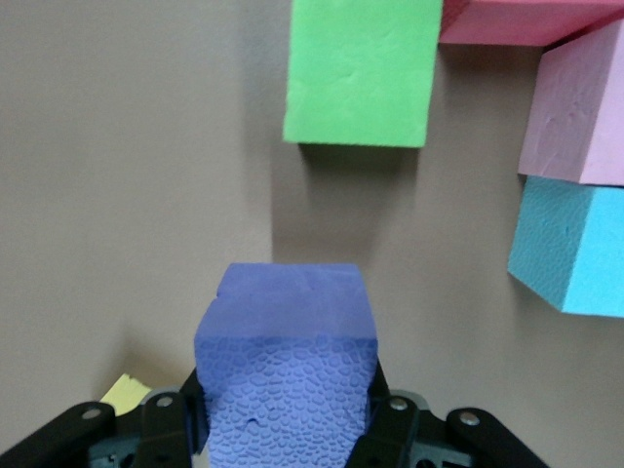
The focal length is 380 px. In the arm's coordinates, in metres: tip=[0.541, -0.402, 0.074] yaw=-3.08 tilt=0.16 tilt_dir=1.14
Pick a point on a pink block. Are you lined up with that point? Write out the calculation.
Pink block: at (575, 131)
Spot straight below the gripper: (291, 381)
Offset right in the image: about 0.126 m
Offset up in the image: about 0.103 m
Image right, in the arm's axes = (cos(yaw), sin(yaw)) = (cos(-3.08), sin(-3.08)) = (-0.998, -0.062)
Image up, in the arm's axes = (-sin(yaw), cos(yaw)) = (0.062, -0.998)
Move = offset right * image right + offset up * image up = 0.126 * (-0.998, -0.062) + 0.103 * (0.062, -0.998) = (-0.119, -0.111) m
Target = tip + move = (0.541, -0.402) + (-0.119, -0.111) = (0.422, -0.513) m
Distance to move = sqrt((-0.119)^2 + (-0.111)^2) = 0.163 m
Lined up (within 0.02 m)? 0.163 >= 0.02, so no
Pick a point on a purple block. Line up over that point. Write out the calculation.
Purple block: at (287, 340)
Spot straight below the gripper: (291, 381)
Offset right in the image: about 0.007 m
Offset up in the image: about 0.041 m
Image right, in the arm's axes = (cos(yaw), sin(yaw)) = (cos(-3.08), sin(-3.08)) = (-0.998, -0.062)
Image up, in the arm's axes = (-sin(yaw), cos(yaw)) = (0.062, -0.998)
Move = offset right * image right + offset up * image up = 0.007 * (-0.998, -0.062) + 0.041 * (0.062, -0.998) = (-0.004, -0.041) m
Target = tip + move = (0.541, -0.402) + (-0.004, -0.041) = (0.537, -0.443) m
Distance to move = sqrt((-0.004)^2 + (-0.041)^2) = 0.041 m
Lined up already (within 0.02 m)? 0.041 >= 0.02, so no
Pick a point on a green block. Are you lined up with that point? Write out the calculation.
Green block: at (363, 54)
Spot straight below the gripper: (291, 381)
Offset right in the image: about 0.031 m
Offset up in the image: about 0.134 m
Image right, in the arm's axes = (cos(yaw), sin(yaw)) = (cos(-3.08), sin(-3.08)) = (-0.998, -0.062)
Image up, in the arm's axes = (-sin(yaw), cos(yaw)) = (0.062, -0.998)
Move = offset right * image right + offset up * image up = 0.031 * (-0.998, -0.062) + 0.134 * (0.062, -0.998) = (-0.023, -0.136) m
Target = tip + move = (0.541, -0.402) + (-0.023, -0.136) = (0.518, -0.538) m
Distance to move = sqrt((-0.023)^2 + (-0.136)^2) = 0.138 m
Lined up (within 0.02 m)? 0.138 >= 0.02, so no
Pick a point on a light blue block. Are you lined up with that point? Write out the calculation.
Light blue block: at (566, 255)
Spot straight below the gripper: (291, 381)
Offset right in the image: about 0.126 m
Offset up in the image: about 0.047 m
Image right, in the arm's axes = (cos(yaw), sin(yaw)) = (cos(-3.08), sin(-3.08)) = (-0.998, -0.062)
Image up, in the arm's axes = (-sin(yaw), cos(yaw)) = (0.062, -0.998)
Move = offset right * image right + offset up * image up = 0.126 * (-0.998, -0.062) + 0.047 * (0.062, -0.998) = (-0.123, -0.055) m
Target = tip + move = (0.541, -0.402) + (-0.123, -0.055) = (0.418, -0.457) m
Distance to move = sqrt((-0.123)^2 + (-0.055)^2) = 0.135 m
Lined up (within 0.02 m)? 0.135 >= 0.02, so no
